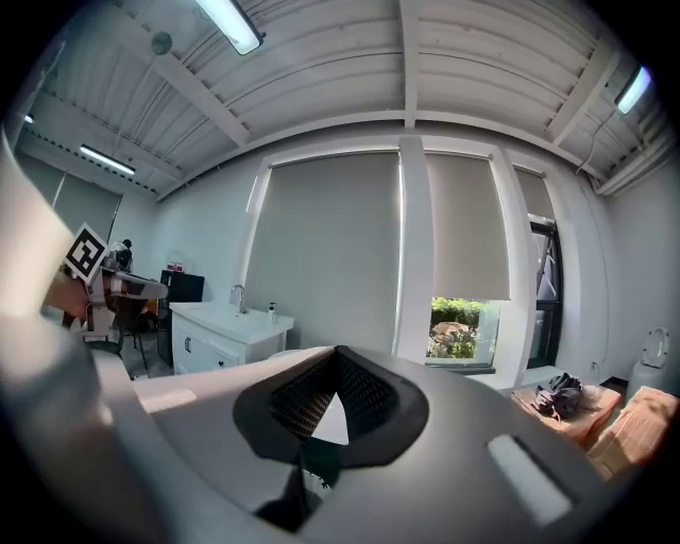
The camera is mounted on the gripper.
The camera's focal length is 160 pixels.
<question>If you measured from the camera, would the surface at <284, 320> or the surface at <222, 139> be closer?</question>
<answer>The surface at <284, 320></answer>
<question>What is the true 3D distance from the surface at <284, 320> to the surface at <473, 340>, in feet?</question>
<answer>Approx. 5.7 ft</answer>
<question>What's the depth to the surface at <386, 203>, in feet?</question>
<answer>Approx. 4.5 ft</answer>
<question>How much more distant from the viewpoint is the surface at <200, 279> than the surface at <391, 291>, in feet?</question>
<answer>Approx. 1.1 ft</answer>
<question>I want to know how far the surface at <427, 147> is from the camera. Answer in feet.</question>
<answer>Approx. 4.2 ft</answer>
